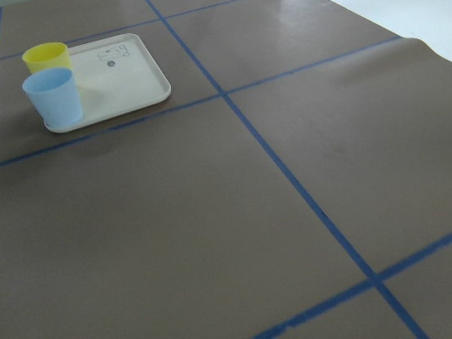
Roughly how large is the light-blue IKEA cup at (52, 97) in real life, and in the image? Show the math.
Real size: about 10.0 cm
Edges: (43, 70), (63, 127)
Apparent size = sqrt((63 - 43)^2 + (127 - 70)^2) = 60 px
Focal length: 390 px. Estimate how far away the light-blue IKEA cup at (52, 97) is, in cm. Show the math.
Distance from the camera = focal length * real size / apparent size = 390 * 10.0 / 60 = 65.0 cm
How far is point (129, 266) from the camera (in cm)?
43.0
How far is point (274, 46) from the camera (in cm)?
80.7
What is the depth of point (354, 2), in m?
1.205
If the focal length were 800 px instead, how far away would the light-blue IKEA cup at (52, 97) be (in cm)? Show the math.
Distance from the camera = focal length * real size / apparent size = 800 * 10.0 / 60 = 133.3 cm
